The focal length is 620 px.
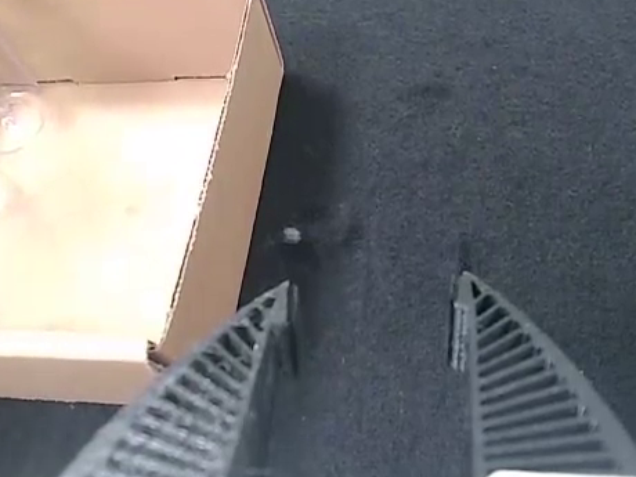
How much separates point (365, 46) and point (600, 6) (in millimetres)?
115

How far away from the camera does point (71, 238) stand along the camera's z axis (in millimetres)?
281

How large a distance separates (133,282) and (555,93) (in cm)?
19.7

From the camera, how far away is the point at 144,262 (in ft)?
0.874

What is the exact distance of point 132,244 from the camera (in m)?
0.272

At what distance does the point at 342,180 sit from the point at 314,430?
105 millimetres

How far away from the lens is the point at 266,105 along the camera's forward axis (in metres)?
0.279

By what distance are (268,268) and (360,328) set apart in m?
0.047

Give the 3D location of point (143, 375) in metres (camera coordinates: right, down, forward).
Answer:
(-0.053, 0.042, 0.197)

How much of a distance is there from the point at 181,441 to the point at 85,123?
256 millimetres

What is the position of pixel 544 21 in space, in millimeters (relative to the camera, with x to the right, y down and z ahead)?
(109, -105, 291)

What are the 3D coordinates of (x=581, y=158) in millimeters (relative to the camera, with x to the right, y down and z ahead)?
(108, -33, 247)

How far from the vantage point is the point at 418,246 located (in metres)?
0.243

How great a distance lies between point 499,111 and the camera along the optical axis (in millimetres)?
268

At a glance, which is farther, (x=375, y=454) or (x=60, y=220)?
(x=60, y=220)

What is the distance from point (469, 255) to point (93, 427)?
6.00 inches

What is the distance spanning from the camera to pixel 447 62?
11.42 inches

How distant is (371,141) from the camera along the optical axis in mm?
276

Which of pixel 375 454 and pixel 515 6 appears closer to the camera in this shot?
pixel 375 454

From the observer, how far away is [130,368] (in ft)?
0.636
